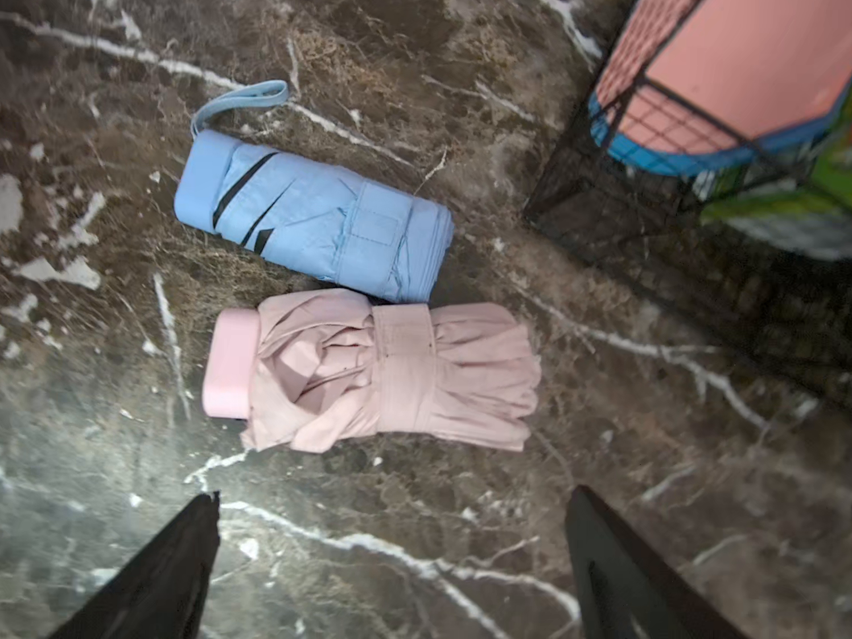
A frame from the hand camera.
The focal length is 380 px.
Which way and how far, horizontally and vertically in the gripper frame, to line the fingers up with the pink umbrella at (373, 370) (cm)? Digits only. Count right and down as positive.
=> [-0.5, 2.9]
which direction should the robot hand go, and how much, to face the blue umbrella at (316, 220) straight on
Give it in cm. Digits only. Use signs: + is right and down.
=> [-3.7, -3.0]
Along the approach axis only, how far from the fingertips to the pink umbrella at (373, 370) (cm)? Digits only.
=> 9.6
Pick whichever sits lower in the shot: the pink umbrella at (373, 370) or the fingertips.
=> the fingertips
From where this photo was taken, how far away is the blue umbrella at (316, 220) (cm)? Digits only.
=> 20.9
